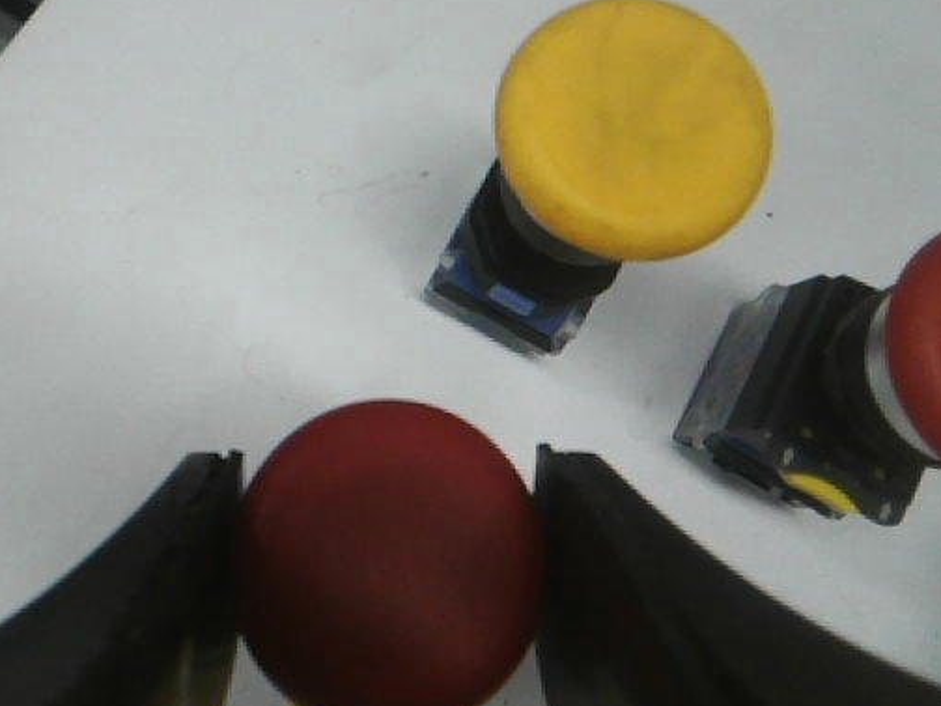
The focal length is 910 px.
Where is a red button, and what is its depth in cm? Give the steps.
Position in the image: (391, 531)
Endpoints: (238, 567), (542, 567)
Size in the image = 542 - 238 = 304 px
Real size ≈ 3.6 cm
Depth = focal length * real size / size in the image = 910 * 3.6 / 304 = 10.8 cm
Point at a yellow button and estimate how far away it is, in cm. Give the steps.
Position in the image: (632, 107)
Endpoints: (497, 127), (770, 127)
Size in the image = 770 - 497 = 273 px
Real size ≈ 3.7 cm
Depth = focal length * real size / size in the image = 910 * 3.7 / 273 = 12.3 cm
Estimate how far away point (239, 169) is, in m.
0.195
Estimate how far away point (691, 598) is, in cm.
8.3
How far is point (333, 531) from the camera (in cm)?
10.7
